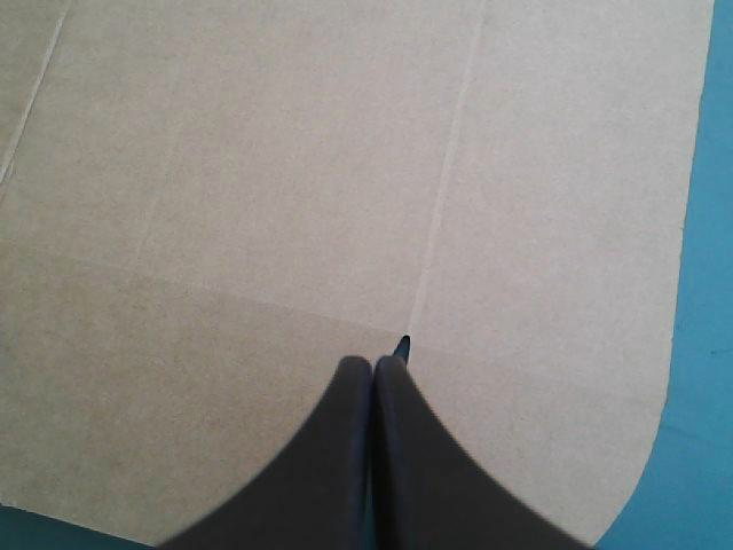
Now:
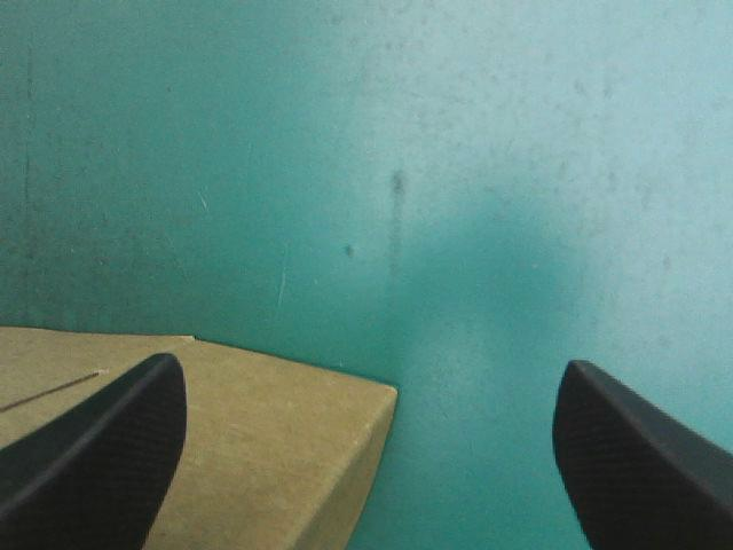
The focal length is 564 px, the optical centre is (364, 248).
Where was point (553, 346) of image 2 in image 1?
out of view
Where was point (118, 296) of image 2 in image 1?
out of view
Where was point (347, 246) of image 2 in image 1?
out of view
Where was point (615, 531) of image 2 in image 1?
on the gripper
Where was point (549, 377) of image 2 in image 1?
out of view
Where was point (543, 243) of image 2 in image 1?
out of view
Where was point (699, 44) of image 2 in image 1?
out of view
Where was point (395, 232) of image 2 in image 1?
out of view
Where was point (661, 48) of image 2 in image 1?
out of view
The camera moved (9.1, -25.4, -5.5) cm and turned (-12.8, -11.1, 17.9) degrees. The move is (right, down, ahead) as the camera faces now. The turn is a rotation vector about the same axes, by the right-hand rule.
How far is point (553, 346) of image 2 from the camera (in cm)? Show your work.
Match in image 1: out of view, so can't triangulate
Estimated depth ≈ 23.9 cm
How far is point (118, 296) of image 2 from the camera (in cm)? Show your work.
Match in image 1: out of view, so can't triangulate
Estimated depth ≈ 28.6 cm
